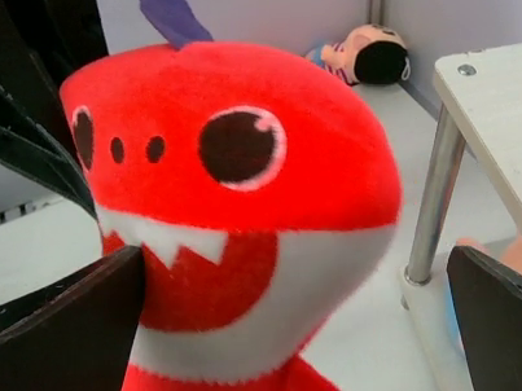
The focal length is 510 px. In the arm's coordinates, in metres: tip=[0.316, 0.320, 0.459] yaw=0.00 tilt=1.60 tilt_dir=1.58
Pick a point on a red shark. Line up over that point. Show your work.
Red shark: pixel (237, 163)
Going straight down, the gripper lands at: (298, 256)
Gap right in the image ≈ -0.015 m
Gap up in the image ≈ 0.009 m
Image right, in the arm's axes = (cos(yaw), sin(yaw)) = (cos(0.00), sin(0.00)) = (1.000, 0.000)
Image up, in the arm's axes = (-sin(yaw), cos(yaw)) = (0.000, 1.000)
Move = gap right × image right + gap up × image up = -0.015 × (1.000, 0.000) + 0.009 × (0.000, 1.000) = (-0.015, 0.009) m
Target = tip + move = (0.316, 0.320) + (-0.015, 0.009) = (0.301, 0.329) m
Distance to move = √((-0.015)² + 0.009²) = 0.017 m
Already lined up (within 0.02 m)? 0.017 < 0.02, so yes
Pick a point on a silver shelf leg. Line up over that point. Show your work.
Silver shelf leg: pixel (447, 150)
Going straight down, the gripper lands at: (298, 256)
Gap right in the image ≈ 0.113 m
Gap up in the image ≈ 0.208 m
Image right, in the arm's axes = (cos(yaw), sin(yaw)) = (cos(0.00), sin(0.00)) = (1.000, 0.000)
Image up, in the arm's axes = (-sin(yaw), cos(yaw)) = (0.000, 1.000)
Move = gap right × image right + gap up × image up = 0.113 × (1.000, 0.000) + 0.208 × (0.000, 1.000) = (0.113, 0.208) m
Target = tip + move = (0.316, 0.320) + (0.113, 0.208) = (0.429, 0.528) m
Distance to move = √(0.113² + 0.208²) = 0.237 m
Already lined up (within 0.02 m)? 0.237 ≥ 0.02, so no
